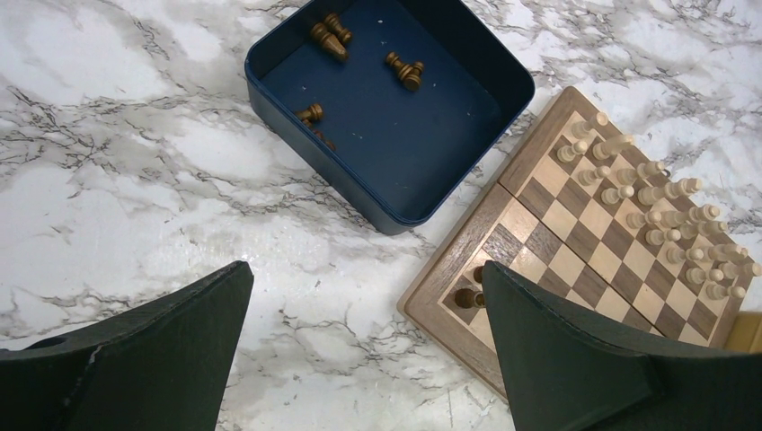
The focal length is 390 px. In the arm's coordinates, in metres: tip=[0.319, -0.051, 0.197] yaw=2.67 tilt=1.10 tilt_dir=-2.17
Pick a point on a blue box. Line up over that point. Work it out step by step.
Blue box: pixel (413, 138)
Where the gripper would land: (318, 289)
Error right in the image ≈ 0.083 m
Error up in the image ≈ 0.140 m
Image right, in the arm's axes = (cos(yaw), sin(yaw)) = (cos(2.67), sin(2.67)) = (-0.891, 0.454)
Image up, in the arm's axes = (-sin(yaw), cos(yaw)) = (-0.454, -0.891)
Move = error right · image right + error up · image up = 0.083 · (-0.891, 0.454) + 0.140 · (-0.454, -0.891) = (-0.138, -0.087) m
Goal = tip + move = (0.319, -0.051) + (-0.138, -0.087) = (0.181, -0.138) m
Distance to move = √((-0.138)² + (-0.087)²) = 0.163 m
Lined up before the move (within 0.02 m)? 0.163 ≥ 0.02, so no
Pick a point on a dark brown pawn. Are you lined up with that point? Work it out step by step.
Dark brown pawn: pixel (332, 21)
Where the gripper would land: (318, 289)
Error right in the image ≈ 0.000 m
Error up in the image ≈ 0.235 m
Image right, in the arm's axes = (cos(yaw), sin(yaw)) = (cos(2.67), sin(2.67)) = (-0.891, 0.454)
Image up, in the arm's axes = (-sin(yaw), cos(yaw)) = (-0.454, -0.891)
Move = error right · image right + error up · image up = 0.000 · (-0.891, 0.454) + 0.235 · (-0.454, -0.891) = (-0.107, -0.209) m
Goal = tip + move = (0.319, -0.051) + (-0.107, -0.209) = (0.212, -0.260) m
Distance to move = √((-0.107)² + (-0.209)²) = 0.235 m
Lined up (within 0.02 m)? 0.235 ≥ 0.02, so no
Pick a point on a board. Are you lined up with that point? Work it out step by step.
Board: pixel (538, 224)
Where the gripper would land: (318, 289)
Error right in the image ≈ 0.195 m
Error up in the image ≈ 0.059 m
Image right, in the arm's axes = (cos(yaw), sin(yaw)) = (cos(2.67), sin(2.67)) = (-0.891, 0.454)
Image up, in the arm's axes = (-sin(yaw), cos(yaw)) = (-0.454, -0.891)
Move = error right · image right + error up · image up = 0.195 · (-0.891, 0.454) + 0.059 · (-0.454, -0.891) = (-0.201, 0.036) m
Goal = tip + move = (0.319, -0.051) + (-0.201, 0.036) = (0.118, -0.015) m
Distance to move = √((-0.201)² + 0.036²) = 0.204 m
Lined up (within 0.02 m)? 0.204 ≥ 0.02, so no
